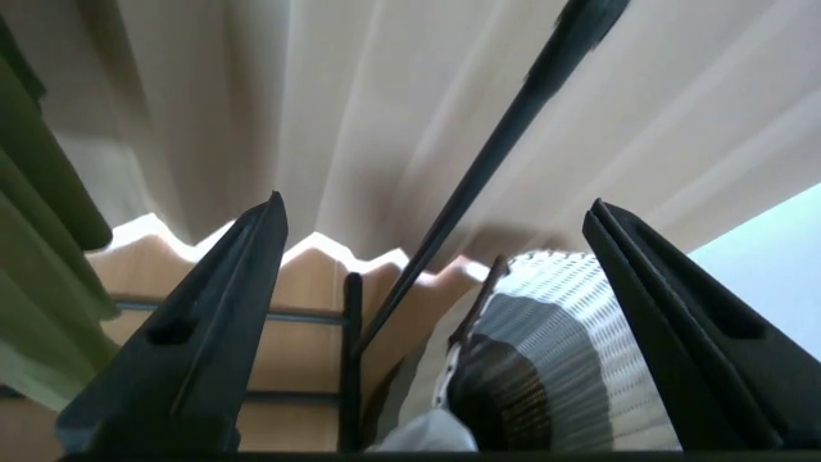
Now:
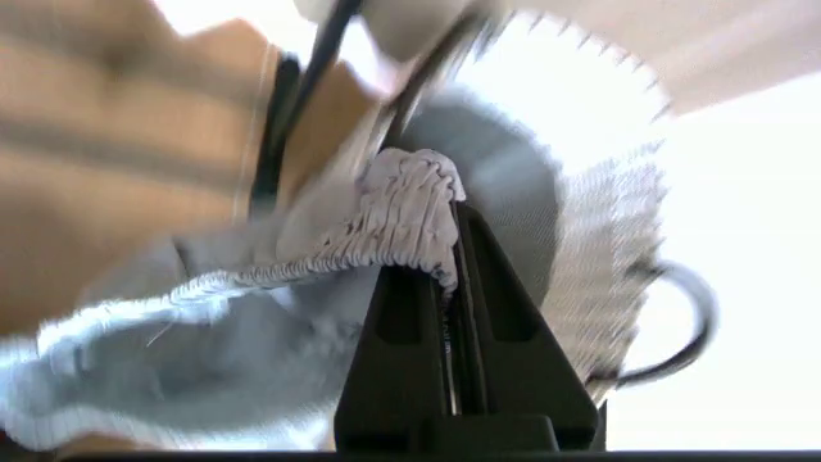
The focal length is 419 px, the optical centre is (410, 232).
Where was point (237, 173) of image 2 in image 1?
[328, 376]
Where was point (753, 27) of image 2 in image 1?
[699, 187]
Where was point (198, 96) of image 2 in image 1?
[294, 321]
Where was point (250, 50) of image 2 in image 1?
[325, 276]
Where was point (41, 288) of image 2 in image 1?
out of view
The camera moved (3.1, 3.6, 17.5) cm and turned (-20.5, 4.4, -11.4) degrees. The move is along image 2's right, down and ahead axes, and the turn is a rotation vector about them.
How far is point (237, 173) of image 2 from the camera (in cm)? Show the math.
In image 1: (328, 376)
Lens distortion: small
Without the rotation = (328, 376) rotated by (20.5, -4.4, 11.4) degrees = (287, 201)
Shift in x = 287 - 237 = 50 px
Pixels from centre = 287 - 410 = -123 px
Depth = (focal length × move right - pixels from centre × move ahead) / shift = (419 × 3.1 - (-123) × 17.5) / 50 = (1298.9 - (-2152.5)) / 50 = 3451.4 / 50 = 69.0 cm
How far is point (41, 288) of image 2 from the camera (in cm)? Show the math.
In image 1: out of view, so can't triangulate
Depth ≈ 54.7 cm
